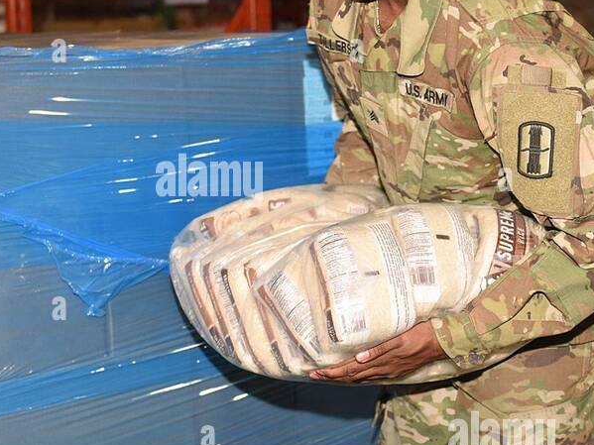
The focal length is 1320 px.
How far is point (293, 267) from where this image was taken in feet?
7.70

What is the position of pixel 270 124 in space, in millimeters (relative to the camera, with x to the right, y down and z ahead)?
(-61, -221, 2984)

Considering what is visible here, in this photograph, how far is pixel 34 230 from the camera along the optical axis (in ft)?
8.14

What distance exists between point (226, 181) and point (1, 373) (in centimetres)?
69

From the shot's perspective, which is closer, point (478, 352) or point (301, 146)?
point (478, 352)

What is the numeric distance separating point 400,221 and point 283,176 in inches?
25.7

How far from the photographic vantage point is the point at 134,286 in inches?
106

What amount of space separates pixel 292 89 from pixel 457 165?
55 centimetres

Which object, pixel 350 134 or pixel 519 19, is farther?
pixel 350 134

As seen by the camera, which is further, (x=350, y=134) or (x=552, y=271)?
(x=350, y=134)

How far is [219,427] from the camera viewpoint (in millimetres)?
2904

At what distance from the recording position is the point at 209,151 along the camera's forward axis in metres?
2.83

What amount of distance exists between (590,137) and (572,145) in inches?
2.1

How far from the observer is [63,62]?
2.55 metres

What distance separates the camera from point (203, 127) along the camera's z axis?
2.82 metres

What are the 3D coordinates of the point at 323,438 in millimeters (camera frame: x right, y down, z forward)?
(64, 519, 3183)

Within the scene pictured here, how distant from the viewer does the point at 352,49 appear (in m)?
2.74

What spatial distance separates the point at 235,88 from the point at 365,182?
354 millimetres

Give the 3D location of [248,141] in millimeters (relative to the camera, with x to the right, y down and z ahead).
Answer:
(-108, -180, 2928)

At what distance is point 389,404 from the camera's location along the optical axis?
9.71 feet

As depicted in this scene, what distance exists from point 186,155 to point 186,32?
511mm
